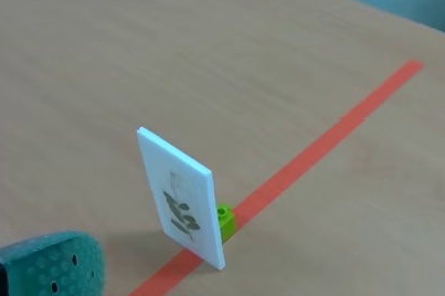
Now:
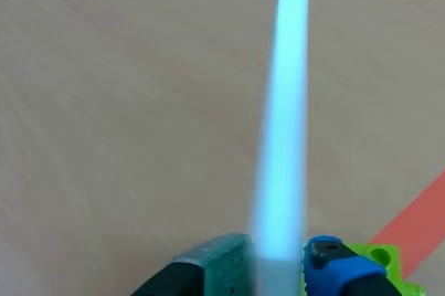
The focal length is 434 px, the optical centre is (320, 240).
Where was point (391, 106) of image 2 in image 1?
[242, 151]
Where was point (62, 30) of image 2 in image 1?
[62, 123]
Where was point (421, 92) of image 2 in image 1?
[259, 143]
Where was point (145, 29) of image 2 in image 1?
[109, 120]
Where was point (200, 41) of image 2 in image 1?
[140, 125]
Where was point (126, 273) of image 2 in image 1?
[108, 235]
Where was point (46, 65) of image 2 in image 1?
[56, 143]
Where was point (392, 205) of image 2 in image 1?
[238, 197]
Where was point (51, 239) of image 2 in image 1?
[70, 224]
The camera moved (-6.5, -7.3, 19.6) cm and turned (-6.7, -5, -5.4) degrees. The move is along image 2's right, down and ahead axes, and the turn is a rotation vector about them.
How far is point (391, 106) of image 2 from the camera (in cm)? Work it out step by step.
Match in image 1: (242, 151)
Lens distortion: small
Corrected for the turn = (242, 151) rotated by (6.7, 5, 5.4) degrees = (290, 93)
Disparity in x = 290 - 391 = -101 px
Pixels from centre = 290 - 320 = -30 px
Depth = (focal length × move right - pixels from centre × move ahead) / disparity = (434 × (-6.5) - (-30) × 19.6) / (-101) = (-2821 - (-588)) / (-101) = -2233 / (-101) = 22.1 cm
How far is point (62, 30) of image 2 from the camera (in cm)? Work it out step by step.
Match in image 1: (62, 123)
Lens distortion: too large to triangulate
Depth ≈ 23.9 cm
